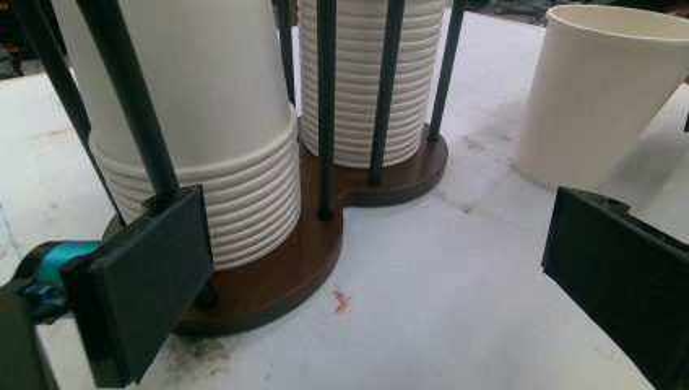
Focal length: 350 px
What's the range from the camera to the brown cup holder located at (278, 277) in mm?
approximately 141 millimeters
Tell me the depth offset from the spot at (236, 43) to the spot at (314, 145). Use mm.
approximately 104 millimeters
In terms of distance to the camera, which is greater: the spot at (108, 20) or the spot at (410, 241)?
the spot at (410, 241)
